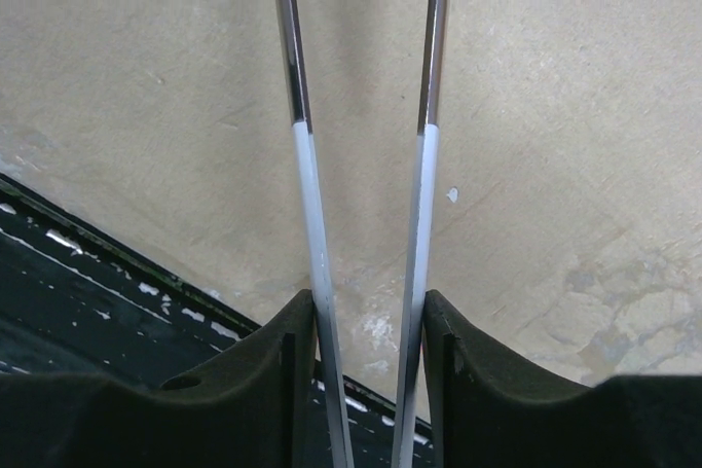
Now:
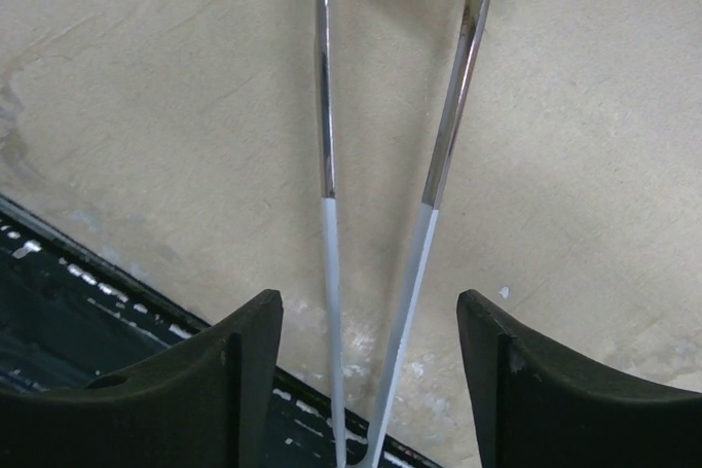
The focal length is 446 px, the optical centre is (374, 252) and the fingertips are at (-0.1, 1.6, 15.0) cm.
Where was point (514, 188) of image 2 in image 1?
[462, 67]
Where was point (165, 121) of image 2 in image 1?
out of view
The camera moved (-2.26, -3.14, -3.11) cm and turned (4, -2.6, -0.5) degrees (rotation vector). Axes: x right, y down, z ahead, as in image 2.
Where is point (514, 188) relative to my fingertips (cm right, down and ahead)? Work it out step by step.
In image 1: (462, 67)
Lens distortion: small
Corrected for the turn = (462, 67) rotated by (-4, 2.6, 0.5) degrees = (482, 102)
Shift in y = 102 − 188 = -86 px
Pixels from centre = 102 − 252 = -150 px
Depth = (focal length × move down − pixels from centre × move ahead) / shift = (446 × (-3.14) − (-150) × (-3.11)) / (-86) = (-1400.44 − 466.5) / (-86) = -1866.94 / (-86) = 21.7 cm
Right of the camera = (x − centre x) × depth / focal length = (514 − 374) × 21.7 / 446 = 6.8 cm
Down from the camera = (y − centre y) × depth / focal length = (188 − 252) × 21.7 / 446 = -3.1 cm
Offset = (right, down, depth) − fingertips = (6.8, -3.1, 21.7) − (-0.1, 1.6, 15.0) = (6.9, -4.7, 6.7) cm
Between the fingers? no
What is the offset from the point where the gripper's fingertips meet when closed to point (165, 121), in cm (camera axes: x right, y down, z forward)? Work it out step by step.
In image 1: out of view, so can't triangulate
Estimated depth ≈ 18.9 cm
Right of the camera ≈ -9.0 cm
Down from the camera ≈ -5.6 cm
Offset = (right, down, depth) − fingertips = (-9.0, -5.6, 18.9) − (-0.1, 1.6, 15.0) = (-8.9, -7.2, 3.9) cm
Between the fingers? no
